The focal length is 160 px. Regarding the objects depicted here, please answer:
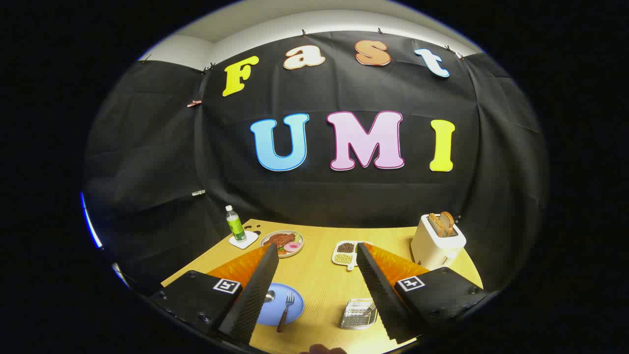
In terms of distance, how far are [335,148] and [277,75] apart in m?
0.577

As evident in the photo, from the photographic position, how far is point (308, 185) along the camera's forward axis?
84.0 cm

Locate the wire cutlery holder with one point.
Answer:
[357,313]

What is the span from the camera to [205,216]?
0.938 m

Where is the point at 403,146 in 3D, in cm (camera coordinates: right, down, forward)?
(41.0, -20.3, 67.9)

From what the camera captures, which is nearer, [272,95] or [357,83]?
[357,83]

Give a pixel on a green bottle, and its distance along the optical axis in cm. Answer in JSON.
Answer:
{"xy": [235, 224], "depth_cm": 65.5}

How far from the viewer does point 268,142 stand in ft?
2.650

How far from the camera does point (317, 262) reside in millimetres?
538

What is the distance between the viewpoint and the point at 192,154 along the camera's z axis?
33.91 inches

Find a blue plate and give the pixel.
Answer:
(281, 307)

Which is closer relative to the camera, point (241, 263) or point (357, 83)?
point (241, 263)

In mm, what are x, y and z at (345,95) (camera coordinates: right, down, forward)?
(129, -482, 655)

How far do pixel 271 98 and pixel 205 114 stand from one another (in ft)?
1.809

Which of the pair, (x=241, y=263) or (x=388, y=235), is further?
(x=388, y=235)

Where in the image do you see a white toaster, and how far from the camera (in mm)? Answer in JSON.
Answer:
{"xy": [437, 241], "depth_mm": 328}

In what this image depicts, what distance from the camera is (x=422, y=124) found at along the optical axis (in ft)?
2.026

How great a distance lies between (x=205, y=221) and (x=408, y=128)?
1.419m

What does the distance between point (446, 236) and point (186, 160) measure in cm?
142.8

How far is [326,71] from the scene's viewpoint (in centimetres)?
62.2

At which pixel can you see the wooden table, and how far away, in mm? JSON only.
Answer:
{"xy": [319, 280], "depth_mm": 440}

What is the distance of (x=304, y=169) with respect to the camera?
2.675ft
